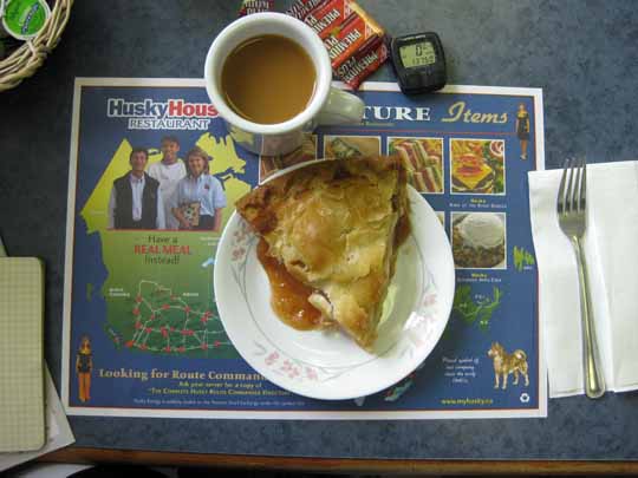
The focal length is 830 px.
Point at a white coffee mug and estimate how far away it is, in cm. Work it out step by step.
Location: (316, 107)
Opposite edges: (220, 33), (336, 124)
Size in pixels = √((336 − 220)² + (124 − 33)²) = 147 px
Physical size ≈ 9.9 cm
Depth = focal length × physical size / size in pixels = 830 × 9.9 / 147 = 55.9 cm
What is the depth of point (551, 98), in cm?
64.2
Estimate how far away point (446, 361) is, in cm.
62.4
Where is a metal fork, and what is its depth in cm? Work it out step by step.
Location: (575, 233)
Opposite edges: (568, 159), (594, 398)
Size in pixels = √((594 − 568)² + (398 − 159)²) = 240 px
Physical size ≈ 18.1 cm
Depth = focal length × physical size / size in pixels = 830 × 18.1 / 240 = 62.6 cm
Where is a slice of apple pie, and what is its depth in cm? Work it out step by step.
Location: (331, 241)
Opposite edges: (321, 326), (340, 161)
Size in pixels = √((340 − 321)² + (326 − 161)²) = 166 px
Physical size ≈ 11.8 cm
Depth = focal length × physical size / size in pixels = 830 × 11.8 / 166 = 59.0 cm
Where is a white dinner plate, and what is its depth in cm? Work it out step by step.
Location: (334, 348)
Opposite edges: (223, 325), (450, 303)
Size in pixels = √((450 − 223)² + (325 − 303)²) = 228 px
Physical size ≈ 16.4 cm
Depth = focal length × physical size / size in pixels = 830 × 16.4 / 228 = 59.7 cm
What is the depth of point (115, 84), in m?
0.635
